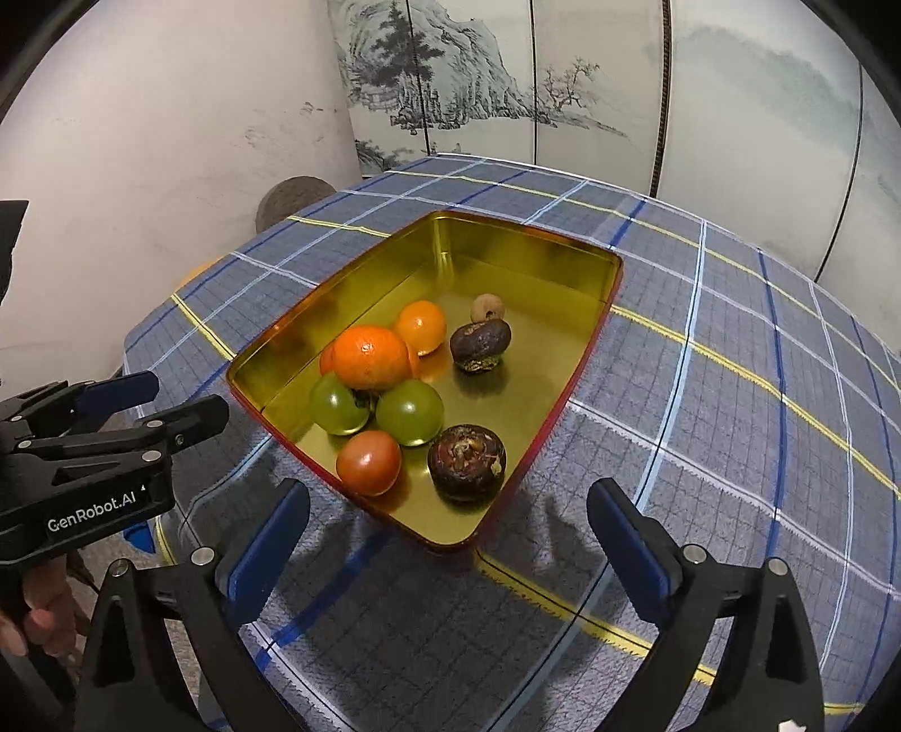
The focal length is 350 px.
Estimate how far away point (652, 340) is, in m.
0.230
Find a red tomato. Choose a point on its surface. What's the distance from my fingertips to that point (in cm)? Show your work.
Where the fingertips would meet: at (450, 478), depth ≈ 12.9 cm
Red tomato: at (369, 462), depth ≈ 15.8 cm
Ahead = object depth − fingertip depth = 15.8 − 12.9 = 2.9 cm
Right of the fingertips ≈ -3.8 cm
Down from the fingertips ≈ 0.1 cm
Total distance = √(ahead² + right² + down²) = √(2.9² + (-3.8)² + 0.1²) = 4.8 cm
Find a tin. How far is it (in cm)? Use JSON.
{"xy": [544, 352], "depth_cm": 23.0}
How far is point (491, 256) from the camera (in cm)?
29.2
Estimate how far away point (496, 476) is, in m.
0.161
